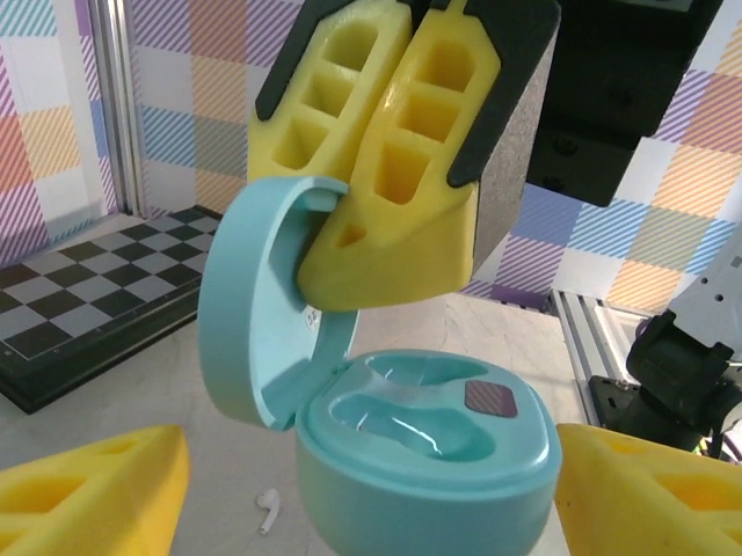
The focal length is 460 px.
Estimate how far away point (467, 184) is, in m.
0.081
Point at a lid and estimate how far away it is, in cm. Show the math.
Location: (271, 350)
Edge pixels: (278, 177), (278, 429)
Size in the image = 429 - 177 = 252 px
Physical size ≈ 4.0 cm
Distance from the camera = focal length · physical size / size in the image = 460 · 4.0 / 252 = 7.3 cm
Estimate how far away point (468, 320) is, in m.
0.620
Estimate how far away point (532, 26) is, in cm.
8.2
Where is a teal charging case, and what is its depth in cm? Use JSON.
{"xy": [383, 492], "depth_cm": 6.1}
